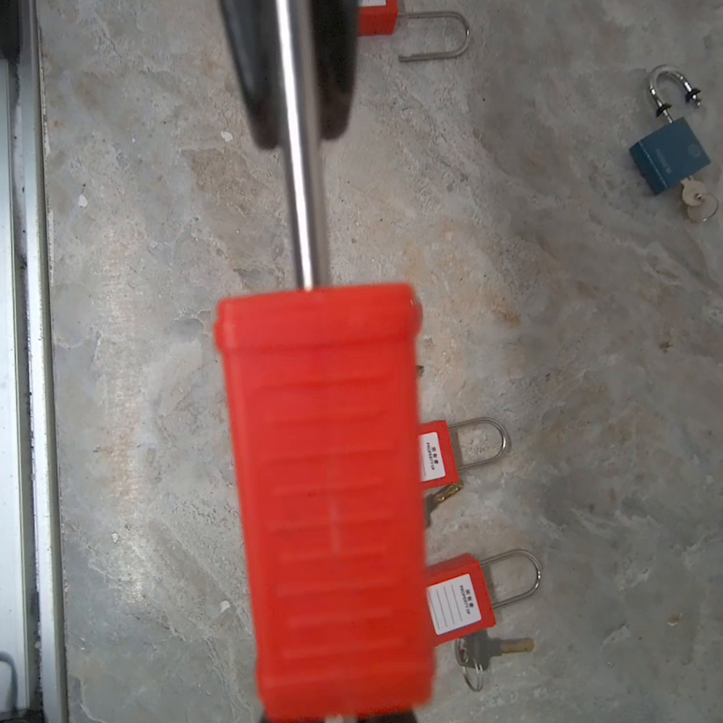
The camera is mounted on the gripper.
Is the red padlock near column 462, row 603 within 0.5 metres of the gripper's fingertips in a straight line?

Yes

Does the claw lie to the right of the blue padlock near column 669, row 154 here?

No

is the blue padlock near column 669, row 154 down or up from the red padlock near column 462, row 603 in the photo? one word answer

up

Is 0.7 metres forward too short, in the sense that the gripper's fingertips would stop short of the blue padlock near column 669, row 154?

No

